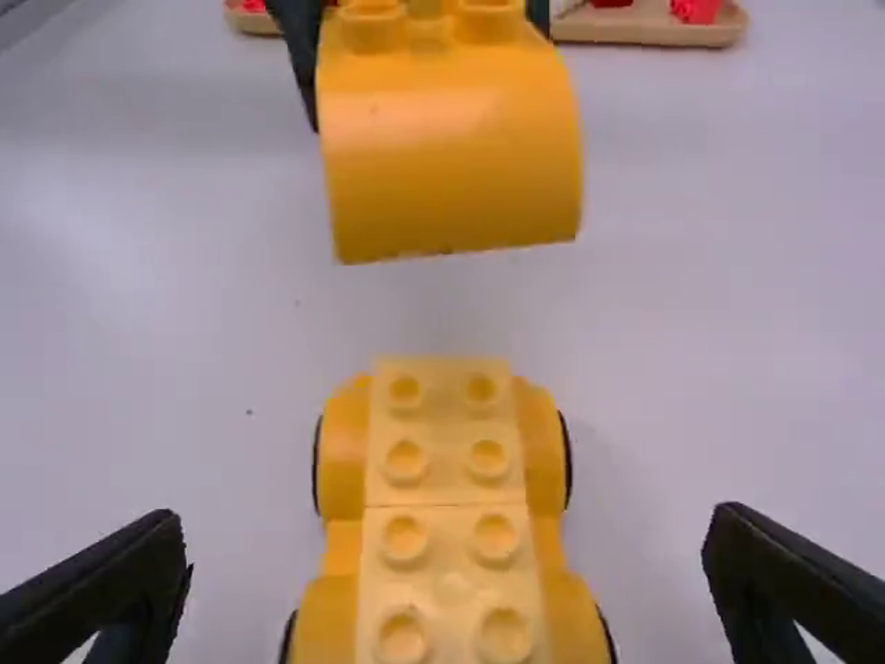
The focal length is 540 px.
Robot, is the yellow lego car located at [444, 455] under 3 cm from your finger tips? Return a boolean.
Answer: True
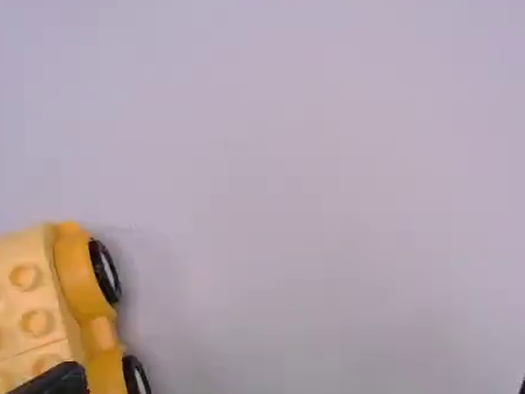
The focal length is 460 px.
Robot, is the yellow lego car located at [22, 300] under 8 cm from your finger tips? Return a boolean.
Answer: False
